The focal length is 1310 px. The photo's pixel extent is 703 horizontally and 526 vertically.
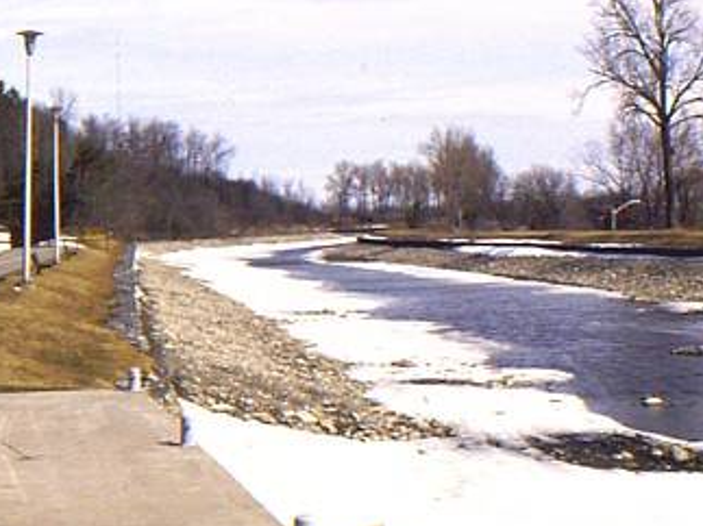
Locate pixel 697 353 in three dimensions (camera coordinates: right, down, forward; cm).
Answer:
(750, 196, 2839)

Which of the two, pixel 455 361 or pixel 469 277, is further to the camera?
pixel 469 277

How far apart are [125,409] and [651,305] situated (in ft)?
114

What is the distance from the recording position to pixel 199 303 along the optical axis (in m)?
42.2

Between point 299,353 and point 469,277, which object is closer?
point 299,353

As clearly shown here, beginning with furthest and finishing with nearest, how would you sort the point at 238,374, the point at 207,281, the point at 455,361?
1. the point at 207,281
2. the point at 455,361
3. the point at 238,374

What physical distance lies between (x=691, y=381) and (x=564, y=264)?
142ft

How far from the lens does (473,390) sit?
72.3ft

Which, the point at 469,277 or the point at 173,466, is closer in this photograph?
the point at 173,466

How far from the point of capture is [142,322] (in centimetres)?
3081

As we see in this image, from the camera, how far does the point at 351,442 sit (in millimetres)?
15669

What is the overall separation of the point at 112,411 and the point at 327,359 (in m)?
14.6

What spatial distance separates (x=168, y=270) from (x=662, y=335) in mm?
38768

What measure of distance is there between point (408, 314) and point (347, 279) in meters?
26.1

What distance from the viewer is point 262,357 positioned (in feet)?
86.7

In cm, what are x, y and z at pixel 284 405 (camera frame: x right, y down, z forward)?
(-94, 200, 1862)

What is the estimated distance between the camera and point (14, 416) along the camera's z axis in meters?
12.6

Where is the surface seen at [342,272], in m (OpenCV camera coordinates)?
(-0.50, 0.55, 76.32)

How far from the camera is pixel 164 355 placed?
2329 cm

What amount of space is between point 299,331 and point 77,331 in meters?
10.7

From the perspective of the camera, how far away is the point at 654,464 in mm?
15240

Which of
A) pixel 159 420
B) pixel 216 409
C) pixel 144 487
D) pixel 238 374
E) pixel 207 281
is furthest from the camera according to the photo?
pixel 207 281

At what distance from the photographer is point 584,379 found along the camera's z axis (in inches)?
947
